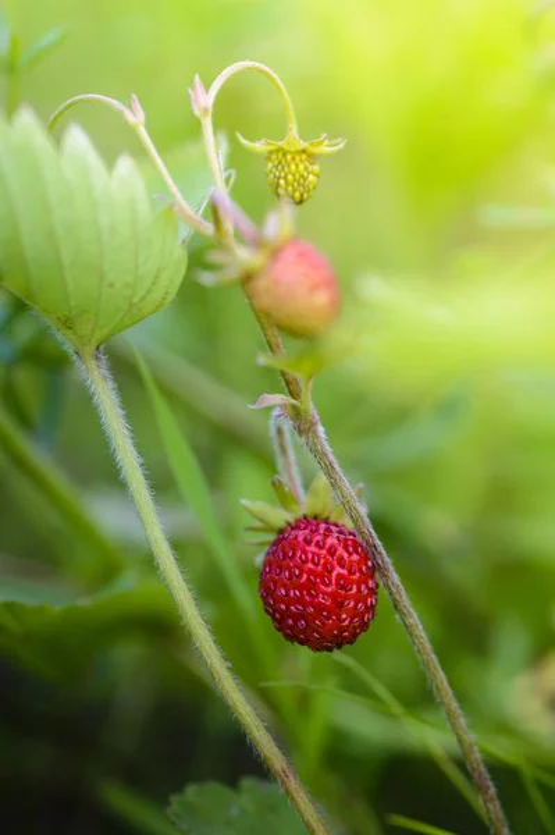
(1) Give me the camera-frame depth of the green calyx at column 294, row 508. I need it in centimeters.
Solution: I'd say 15.4 centimeters.
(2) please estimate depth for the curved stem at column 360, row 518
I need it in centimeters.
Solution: About 14.3 centimeters from the camera.
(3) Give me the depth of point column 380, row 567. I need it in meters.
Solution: About 0.145 meters from the camera.
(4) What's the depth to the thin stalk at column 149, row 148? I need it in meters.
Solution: Estimated at 0.135 meters.
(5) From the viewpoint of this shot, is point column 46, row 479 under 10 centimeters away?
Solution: no
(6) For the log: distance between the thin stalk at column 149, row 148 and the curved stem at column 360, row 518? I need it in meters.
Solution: Roughly 0.042 meters.
